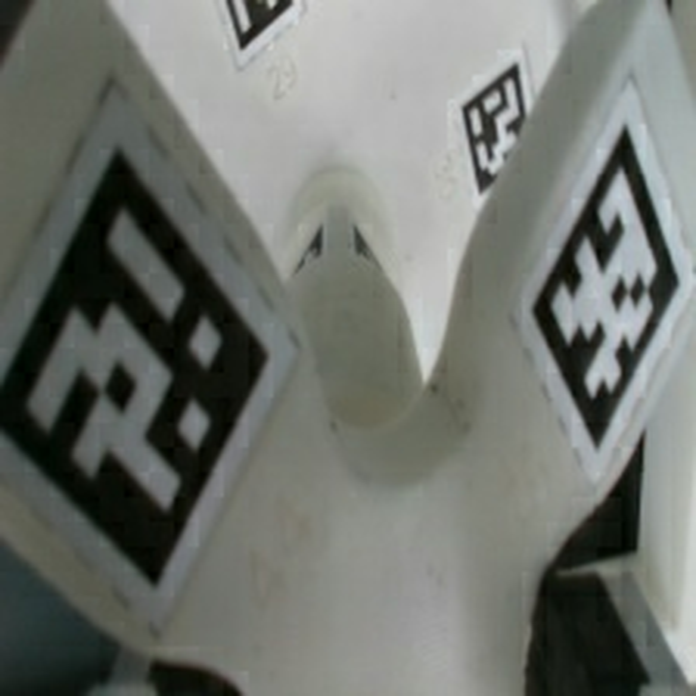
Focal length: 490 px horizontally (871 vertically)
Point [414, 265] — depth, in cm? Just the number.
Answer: 18.0
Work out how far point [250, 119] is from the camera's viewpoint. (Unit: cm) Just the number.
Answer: 16.8
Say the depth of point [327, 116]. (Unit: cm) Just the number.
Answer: 16.7
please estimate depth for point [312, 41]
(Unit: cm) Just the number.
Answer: 16.1
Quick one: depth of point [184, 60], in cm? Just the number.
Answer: 16.3
